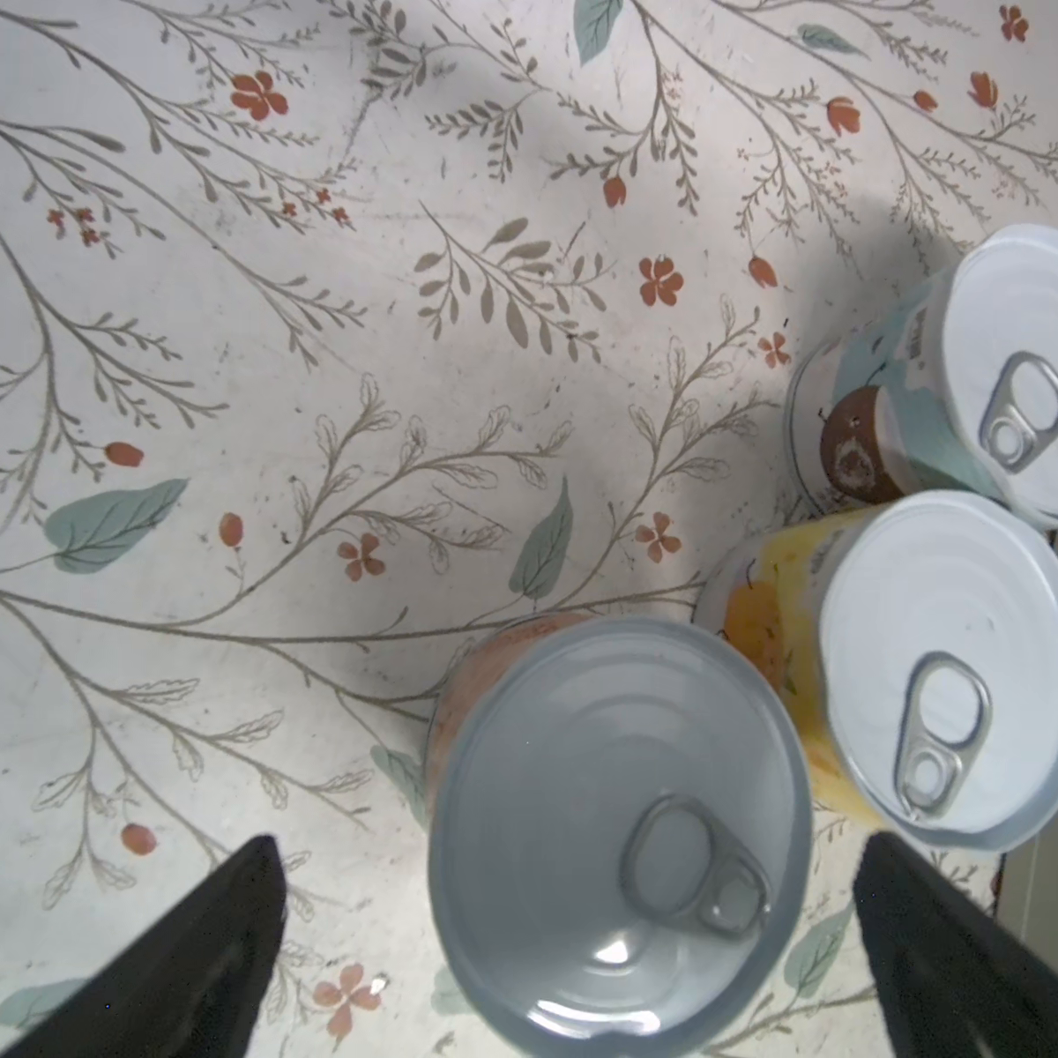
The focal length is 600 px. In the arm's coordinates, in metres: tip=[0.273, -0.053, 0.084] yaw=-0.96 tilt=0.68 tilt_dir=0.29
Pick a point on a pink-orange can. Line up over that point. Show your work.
Pink-orange can: at (620, 732)
Going straight down, the gripper lands at: (547, 847)
Error right in the picture ≈ 0.014 m
Error up in the picture ≈ 0.018 m
Picture right, in the arm's axes = (cos(yaw), sin(yaw)) = (cos(-0.96), sin(-0.96)) = (0.574, -0.819)
Picture up, in the arm's axes = (-sin(yaw), cos(yaw)) = (0.819, 0.574)
Move = error right × picture right + error up × picture up = 0.014 × (0.574, -0.819) + 0.018 × (0.819, 0.574) = (0.023, -0.001) m
Goal = tip + move = (0.273, -0.053) + (0.023, -0.001) = (0.296, -0.054) m
Length of the move = √(0.023² + (-0.001)²) = 0.023 m
Lined up before the move (within 0.02 m)? 0.023 ≥ 0.02, so no
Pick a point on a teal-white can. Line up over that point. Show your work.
Teal-white can: at (1052, 377)
Going straight down, the gripper lands at: (547, 847)
Error right in the picture ≈ 0.133 m
Error up in the picture ≈ 0.095 m
Picture right, in the arm's axes = (cos(yaw), sin(yaw)) = (cos(-0.96), sin(-0.96)) = (0.574, -0.819)
Picture up, in the arm's axes = (-sin(yaw), cos(yaw)) = (0.819, 0.574)
Move = error right × picture right + error up × picture up = 0.133 × (0.574, -0.819) + 0.095 × (0.819, 0.574) = (0.154, -0.054) m
Goal = tip + move = (0.273, -0.053) + (0.154, -0.054) = (0.427, -0.107) m
Length of the move = √(0.154² + (-0.054)²) = 0.163 m
Lined up before the move (within 0.02 m)? 0.163 ≥ 0.02, so no
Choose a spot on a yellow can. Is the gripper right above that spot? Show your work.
Yellow can: at (950, 669)
Going straight down, the gripper lands at: (547, 847)
Error right in the picture ≈ 0.094 m
Error up in the picture ≈ 0.027 m
Picture right, in the arm's axes = (cos(yaw), sin(yaw)) = (cos(-0.96), sin(-0.96)) = (0.574, -0.819)
Picture up, in the arm's axes = (-sin(yaw), cos(yaw)) = (0.819, 0.574)
Move = error right × picture right + error up × picture up = 0.094 × (0.574, -0.819) + 0.027 × (0.819, 0.574) = (0.076, -0.061) m
Goal = tip + move = (0.273, -0.053) + (0.076, -0.061) = (0.349, -0.114) m
Length of the move = √(0.076² + (-0.061)²) = 0.097 m
Lined up (within 0.02 m)? 0.097 ≥ 0.02, so no
